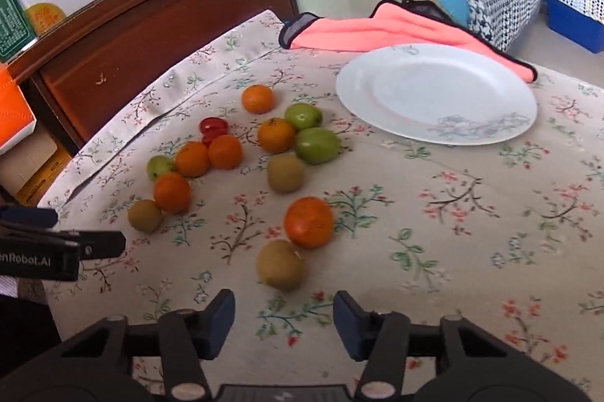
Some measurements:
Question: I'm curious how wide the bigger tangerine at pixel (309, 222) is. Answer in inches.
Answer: It measures about 1.2 inches.

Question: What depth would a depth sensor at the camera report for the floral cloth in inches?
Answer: Close to 6.7 inches.

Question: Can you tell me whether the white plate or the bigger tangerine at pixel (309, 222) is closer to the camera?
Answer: The bigger tangerine, it seems.

